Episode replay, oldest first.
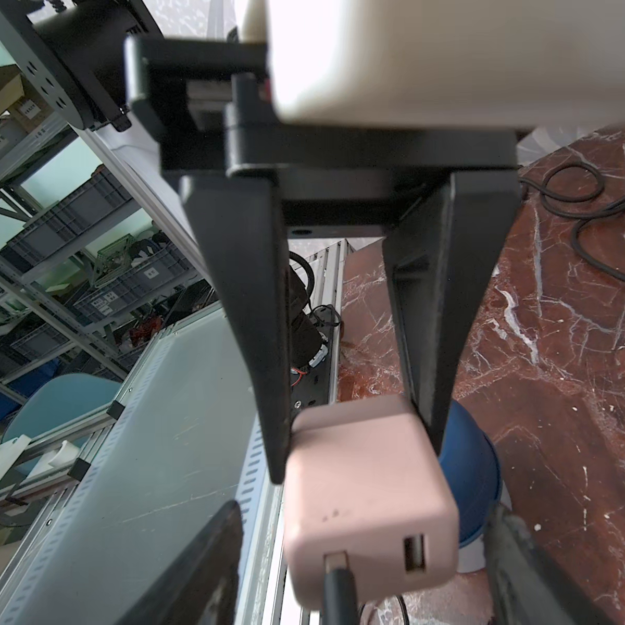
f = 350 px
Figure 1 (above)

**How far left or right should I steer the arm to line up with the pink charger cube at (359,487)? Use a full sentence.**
Compared with the fingertips, the pink charger cube at (359,487) sits off to the side by 1 mm left.

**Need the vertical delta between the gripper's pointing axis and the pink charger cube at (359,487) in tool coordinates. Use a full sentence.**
From the hand camera's perspective, the pink charger cube at (359,487) is offset from the gripper centerline by 16 mm up.

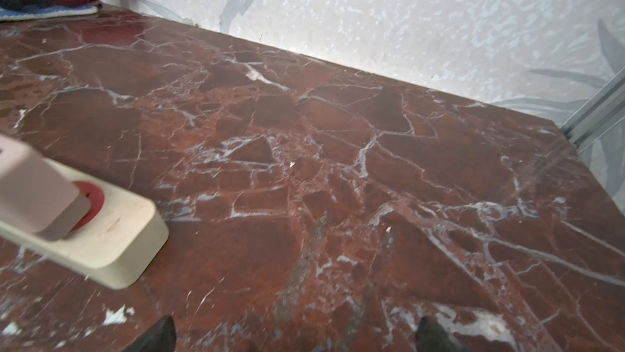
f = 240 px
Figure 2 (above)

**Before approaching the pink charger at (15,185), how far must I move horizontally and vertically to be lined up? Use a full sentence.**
In the wrist camera view, aligning the jaws with the pink charger at (15,185) takes a move of 120 mm left and 43 mm up.

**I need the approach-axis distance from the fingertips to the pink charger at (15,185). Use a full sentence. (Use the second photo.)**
The forward distance from the fingertips along the approach axis to the pink charger at (15,185) is 29 mm.

